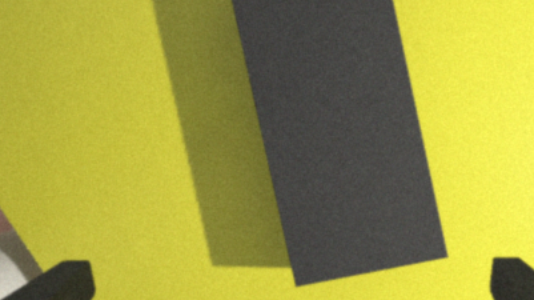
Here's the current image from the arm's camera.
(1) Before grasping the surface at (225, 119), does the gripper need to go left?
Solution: Yes
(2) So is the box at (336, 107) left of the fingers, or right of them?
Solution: right
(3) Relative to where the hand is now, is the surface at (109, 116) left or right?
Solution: left
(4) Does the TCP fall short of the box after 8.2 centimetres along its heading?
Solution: Yes
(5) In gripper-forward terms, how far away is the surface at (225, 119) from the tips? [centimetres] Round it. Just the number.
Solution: 19
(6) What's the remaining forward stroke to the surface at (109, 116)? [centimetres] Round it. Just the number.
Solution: 19
